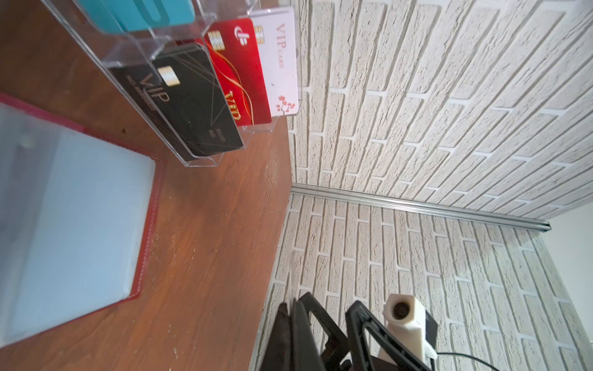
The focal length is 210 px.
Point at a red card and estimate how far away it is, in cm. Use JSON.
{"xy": [231, 41], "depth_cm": 14.3}
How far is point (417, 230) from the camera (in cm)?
79.3
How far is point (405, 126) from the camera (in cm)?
57.5
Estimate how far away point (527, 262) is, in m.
0.72
